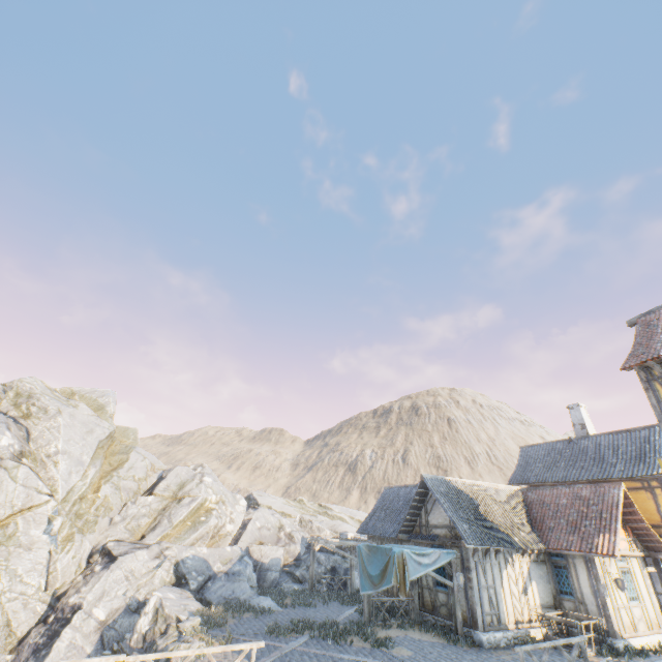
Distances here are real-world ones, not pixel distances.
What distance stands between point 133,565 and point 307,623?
10.5m

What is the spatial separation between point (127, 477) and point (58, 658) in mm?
11287

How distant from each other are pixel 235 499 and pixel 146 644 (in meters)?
13.5

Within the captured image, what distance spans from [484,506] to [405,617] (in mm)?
6589

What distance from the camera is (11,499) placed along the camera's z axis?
17219mm

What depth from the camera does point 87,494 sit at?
20.9m

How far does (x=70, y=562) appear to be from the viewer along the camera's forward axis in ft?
57.6

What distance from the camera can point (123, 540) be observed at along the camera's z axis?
19688 mm

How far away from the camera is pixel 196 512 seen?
22.9 meters

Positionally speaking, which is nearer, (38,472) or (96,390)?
(38,472)

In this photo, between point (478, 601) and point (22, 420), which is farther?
point (22, 420)

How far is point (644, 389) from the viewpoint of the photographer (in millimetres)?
12906

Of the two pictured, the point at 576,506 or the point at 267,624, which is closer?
the point at 267,624

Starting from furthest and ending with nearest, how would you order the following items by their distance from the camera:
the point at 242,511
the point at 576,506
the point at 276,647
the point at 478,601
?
1. the point at 242,511
2. the point at 576,506
3. the point at 478,601
4. the point at 276,647

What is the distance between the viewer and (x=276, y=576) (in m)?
21.9

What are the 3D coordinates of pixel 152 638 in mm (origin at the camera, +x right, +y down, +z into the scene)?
(-6966, 12013, 12922)

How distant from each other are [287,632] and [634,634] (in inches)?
579

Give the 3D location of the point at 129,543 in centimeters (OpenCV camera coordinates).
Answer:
(-1180, 1246, 1941)

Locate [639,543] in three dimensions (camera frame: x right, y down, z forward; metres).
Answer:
(15.49, 10.67, 16.61)

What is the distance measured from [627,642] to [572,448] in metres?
11.5

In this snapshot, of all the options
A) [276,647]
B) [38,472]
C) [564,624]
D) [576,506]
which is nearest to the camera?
[276,647]

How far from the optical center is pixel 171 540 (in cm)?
2036

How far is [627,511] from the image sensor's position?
54.2 ft
